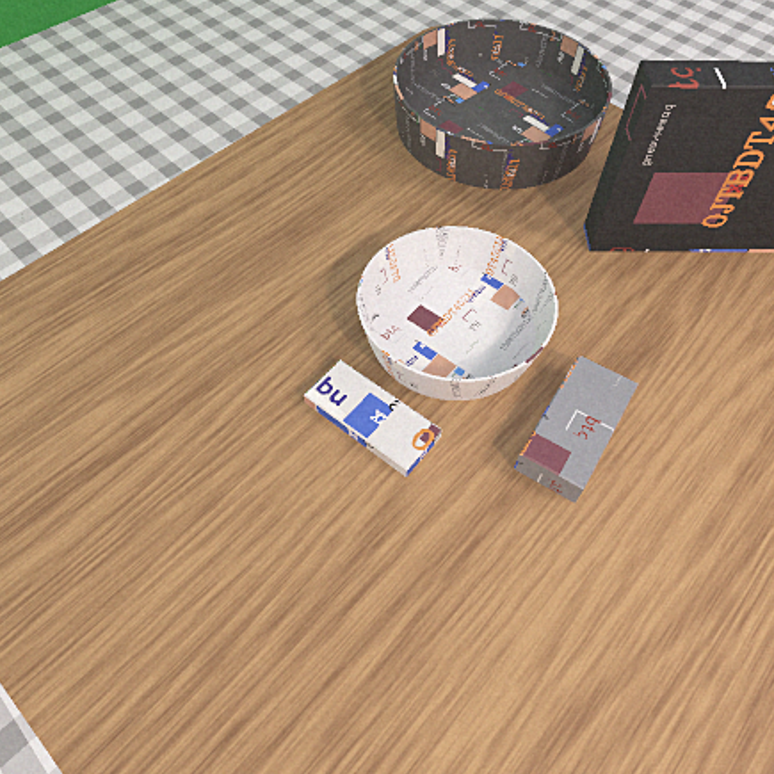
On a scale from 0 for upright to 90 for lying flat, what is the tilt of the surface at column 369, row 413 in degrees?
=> About 90°.
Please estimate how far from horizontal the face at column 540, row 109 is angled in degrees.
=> About 0°.
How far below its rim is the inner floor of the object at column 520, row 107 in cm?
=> About 2.6 centimetres.
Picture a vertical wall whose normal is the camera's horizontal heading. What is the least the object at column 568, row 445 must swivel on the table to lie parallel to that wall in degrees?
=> About 57°.
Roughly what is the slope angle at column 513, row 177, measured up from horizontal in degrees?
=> About 84°.
